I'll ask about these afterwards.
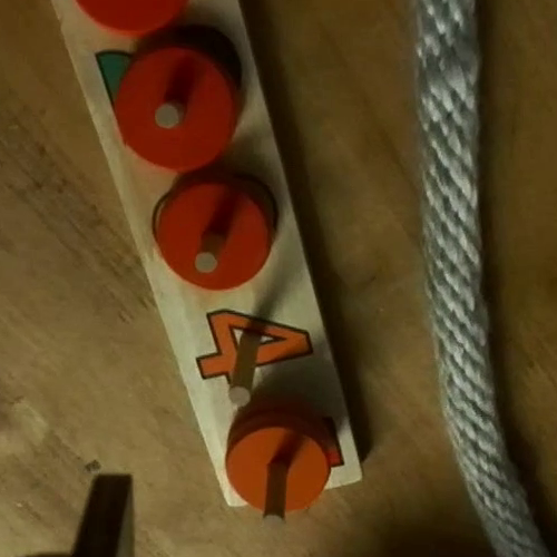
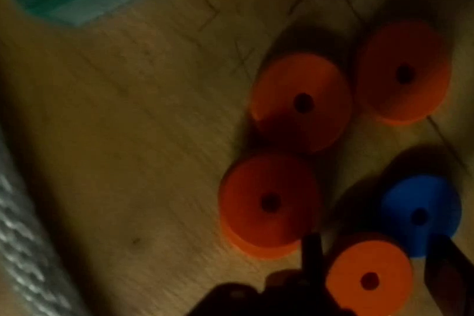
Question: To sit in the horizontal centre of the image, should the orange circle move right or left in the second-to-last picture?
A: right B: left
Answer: A

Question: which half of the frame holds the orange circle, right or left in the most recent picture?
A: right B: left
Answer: A

